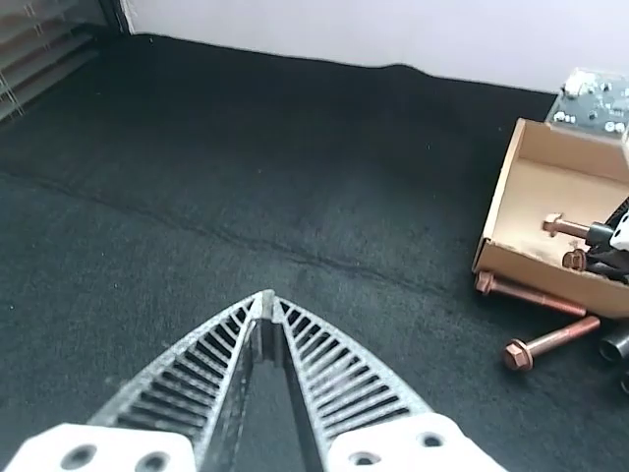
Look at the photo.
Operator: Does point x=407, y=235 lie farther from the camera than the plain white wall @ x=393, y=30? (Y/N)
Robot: N
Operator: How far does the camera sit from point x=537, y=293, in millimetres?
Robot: 328 mm
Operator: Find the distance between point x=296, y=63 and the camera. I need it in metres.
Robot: 0.558 m
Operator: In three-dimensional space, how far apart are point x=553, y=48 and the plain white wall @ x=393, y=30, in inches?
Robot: 7.0 in
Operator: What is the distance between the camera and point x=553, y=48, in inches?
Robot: 19.2 in
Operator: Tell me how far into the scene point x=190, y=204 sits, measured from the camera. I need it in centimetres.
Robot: 40.1 cm
